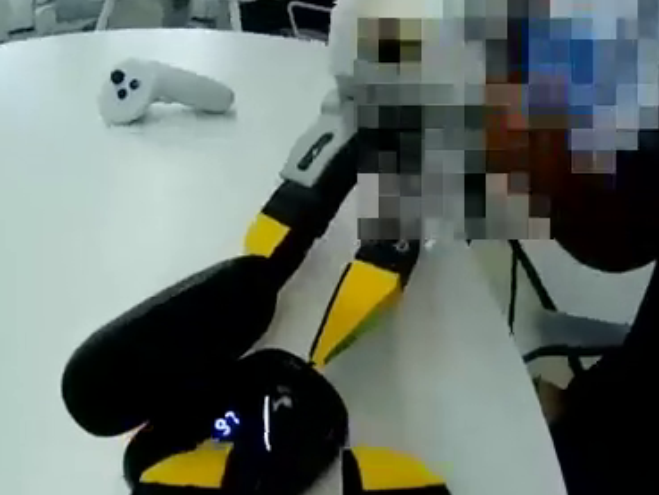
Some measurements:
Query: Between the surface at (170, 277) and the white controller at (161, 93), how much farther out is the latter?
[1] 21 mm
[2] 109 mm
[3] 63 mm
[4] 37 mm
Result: [2] 109 mm
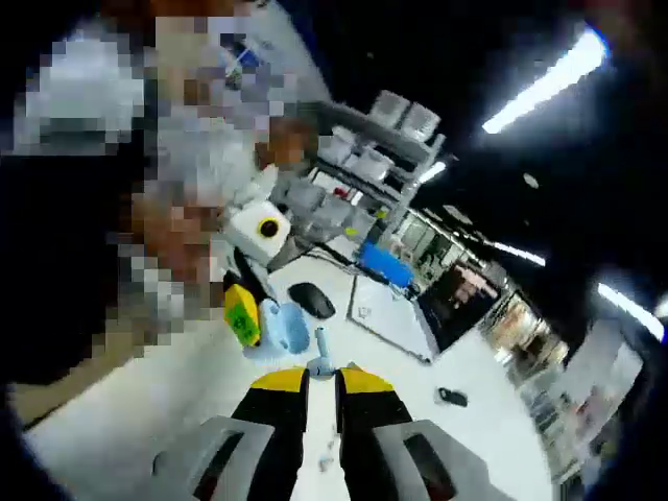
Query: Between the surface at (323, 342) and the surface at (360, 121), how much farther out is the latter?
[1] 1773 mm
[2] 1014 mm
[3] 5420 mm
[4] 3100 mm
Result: [1] 1773 mm
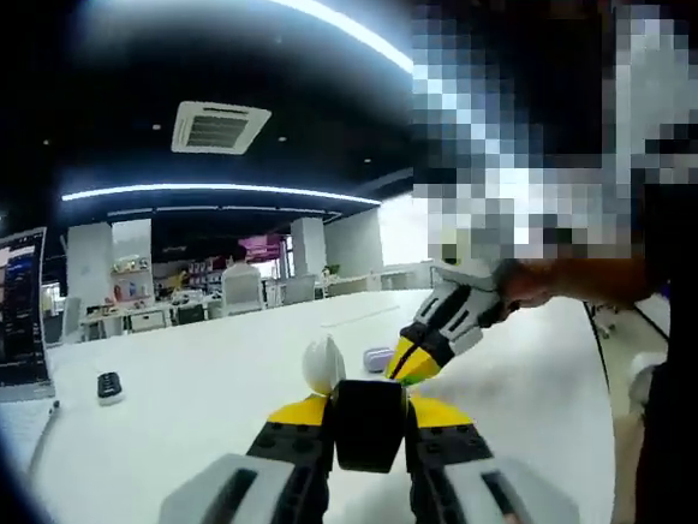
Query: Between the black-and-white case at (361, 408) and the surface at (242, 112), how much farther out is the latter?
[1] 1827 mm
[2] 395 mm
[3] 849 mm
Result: [1] 1827 mm
